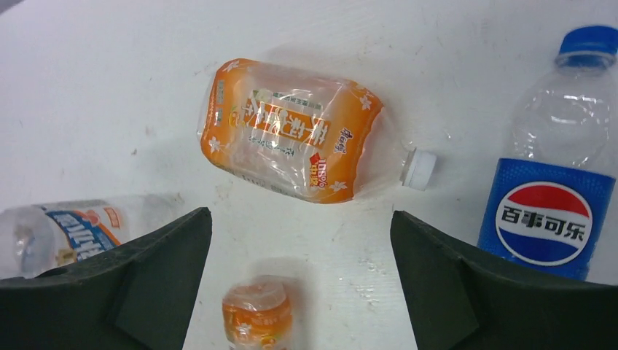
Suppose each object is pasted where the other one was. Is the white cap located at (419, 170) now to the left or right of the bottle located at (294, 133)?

left

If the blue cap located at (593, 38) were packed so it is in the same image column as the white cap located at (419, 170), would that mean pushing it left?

yes

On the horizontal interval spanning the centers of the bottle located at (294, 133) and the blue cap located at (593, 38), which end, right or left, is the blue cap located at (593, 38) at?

right

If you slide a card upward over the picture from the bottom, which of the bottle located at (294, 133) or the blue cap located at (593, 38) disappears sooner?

the bottle

